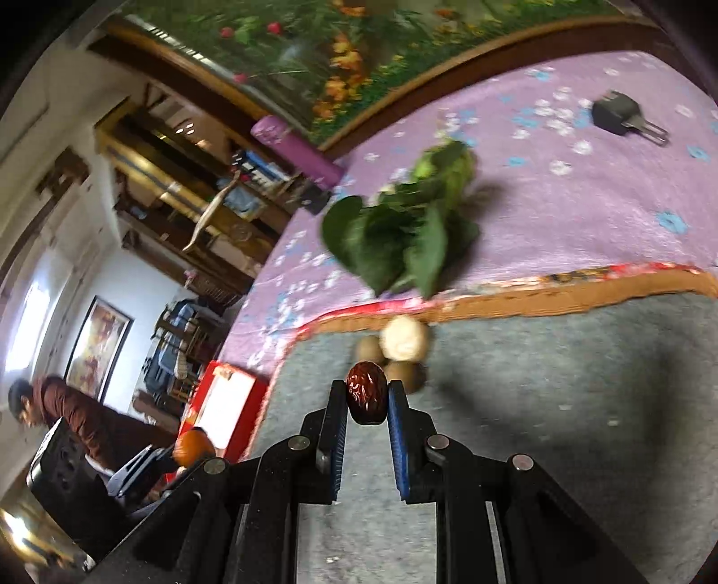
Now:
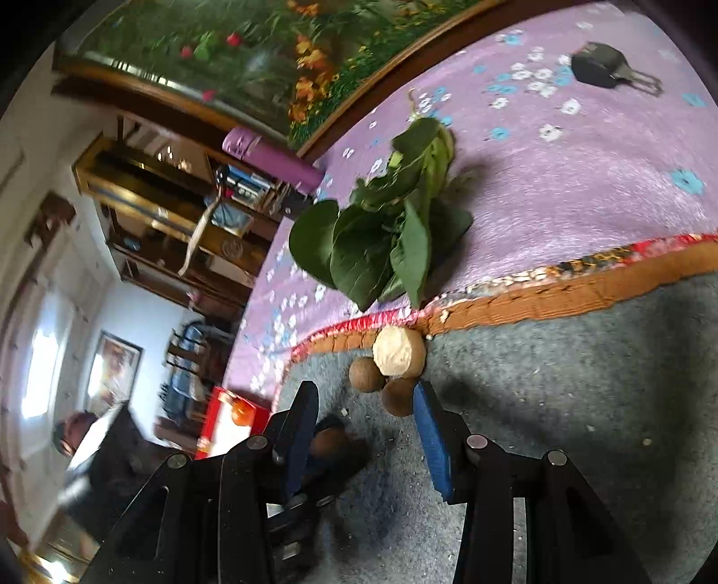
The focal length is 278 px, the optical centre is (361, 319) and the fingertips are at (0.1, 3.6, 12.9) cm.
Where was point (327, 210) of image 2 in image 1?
[356, 206]
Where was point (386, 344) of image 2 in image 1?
[394, 332]
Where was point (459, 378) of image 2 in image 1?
[456, 360]
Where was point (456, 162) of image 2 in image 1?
[474, 182]
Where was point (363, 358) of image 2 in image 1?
[370, 338]
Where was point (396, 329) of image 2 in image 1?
[405, 319]
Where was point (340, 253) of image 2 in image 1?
[362, 245]
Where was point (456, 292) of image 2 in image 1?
[459, 289]
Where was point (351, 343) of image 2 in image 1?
[359, 326]
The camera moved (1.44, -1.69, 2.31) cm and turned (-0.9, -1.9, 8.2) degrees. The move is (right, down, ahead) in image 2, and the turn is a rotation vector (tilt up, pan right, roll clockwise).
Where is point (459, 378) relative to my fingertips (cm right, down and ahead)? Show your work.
In image 1: (456, 360)
Lens distortion: small
Corrected for the turn = (456, 360) rotated by (0.9, 1.9, -8.2) degrees = (471, 341)
Disparity in y = 341 - 378 = -37 px
Pixels from centre = 341 - 319 = 22 px
Depth = (focal length * move down - pixels from centre * move ahead) / disparity = (278 * (-1.69) - 22 * 2.31) / (-37) = (-469.82 - 50.82) / (-37) = -520.64 / (-37) = 14.1 cm
Right of the camera ≈ 5.3 cm
Down from the camera ≈ 3.2 cm
Offset = (right, down, depth) - fingertips = (5.3, 3.2, 14.1) - (0.1, 3.6, 12.9) = (5.2, -0.4, 1.2) cm
Would the fingertips close on that exact spot? no
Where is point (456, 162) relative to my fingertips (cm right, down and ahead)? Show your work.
In image 1: (474, 182)
Lens distortion: too large to triangulate
Depth ≈ 20.7 cm
Right of the camera ≈ 8.5 cm
Down from the camera ≈ -13.9 cm
Offset = (right, down, depth) - fingertips = (8.5, -13.9, 20.7) - (0.1, 3.6, 12.9) = (8.4, -17.5, 7.8) cm
Would the fingertips close on that exact spot? no
